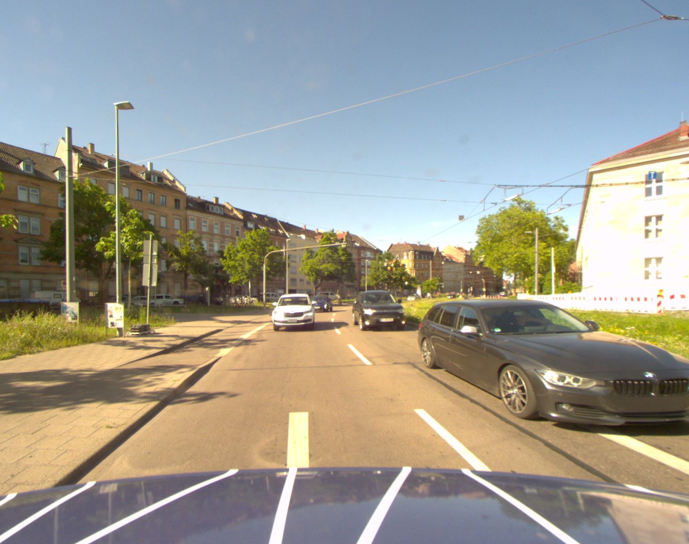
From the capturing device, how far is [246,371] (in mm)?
7275

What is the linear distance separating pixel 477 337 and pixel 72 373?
7970mm

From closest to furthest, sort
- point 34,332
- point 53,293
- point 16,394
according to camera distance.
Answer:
point 16,394 < point 34,332 < point 53,293

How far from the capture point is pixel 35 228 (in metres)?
35.2

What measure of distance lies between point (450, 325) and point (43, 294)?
142ft

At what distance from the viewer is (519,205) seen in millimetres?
63492

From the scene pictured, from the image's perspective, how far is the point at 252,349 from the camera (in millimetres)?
10370

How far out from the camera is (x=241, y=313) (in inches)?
1078

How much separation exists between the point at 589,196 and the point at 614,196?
9891mm

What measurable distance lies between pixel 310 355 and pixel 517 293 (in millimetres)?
63149

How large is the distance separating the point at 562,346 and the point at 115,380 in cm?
747

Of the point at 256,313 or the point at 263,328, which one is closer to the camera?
the point at 263,328

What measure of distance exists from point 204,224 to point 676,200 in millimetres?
56769

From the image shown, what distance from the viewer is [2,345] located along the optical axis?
7.22m

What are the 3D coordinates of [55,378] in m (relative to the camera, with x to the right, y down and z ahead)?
(-5.77, 2.09, 5.73)

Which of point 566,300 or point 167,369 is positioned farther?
point 566,300

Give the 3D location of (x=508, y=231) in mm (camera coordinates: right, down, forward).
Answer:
(26521, -6426, 62207)

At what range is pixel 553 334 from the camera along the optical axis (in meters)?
5.53

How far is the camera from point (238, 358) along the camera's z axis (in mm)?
8841

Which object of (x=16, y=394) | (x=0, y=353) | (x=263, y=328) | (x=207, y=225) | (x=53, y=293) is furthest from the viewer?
(x=207, y=225)

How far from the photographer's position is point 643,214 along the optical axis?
109 feet

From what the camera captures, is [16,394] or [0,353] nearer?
[16,394]

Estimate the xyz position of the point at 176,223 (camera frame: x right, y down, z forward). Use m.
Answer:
(-27.49, -7.92, 51.81)
